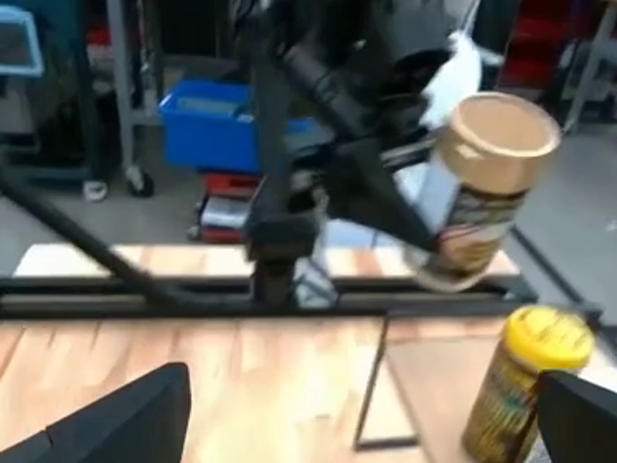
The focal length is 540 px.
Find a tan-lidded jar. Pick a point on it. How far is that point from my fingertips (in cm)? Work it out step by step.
Where the fingertips would meet: at (368, 390), depth: about 10.9 cm
Tan-lidded jar: at (499, 170), depth: about 27.7 cm
Ahead = object depth - fingertip depth = 27.7 - 10.9 = 16.8 cm
Right of the fingertips: about 8.4 cm
Down from the fingertips: about -8.5 cm
Total distance = sqrt(ahead^2 + right^2 + down^2) = sqrt(16.8^2 + 8.4^2 + (-8.5)^2) = 20.6 cm
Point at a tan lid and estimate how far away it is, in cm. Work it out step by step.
Location: (480, 135)
Opposite edges: (454, 114), (538, 168)
Size in pixels = sqrt((538 - 454)^2 + (168 - 114)^2) = 100 px
True size: about 5.4 cm
Depth = focal length * true size / size in pixels = 540 * 5.4 / 100 = 29.2 cm
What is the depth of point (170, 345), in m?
0.652
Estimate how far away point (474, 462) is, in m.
0.358
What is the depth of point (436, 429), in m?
0.384
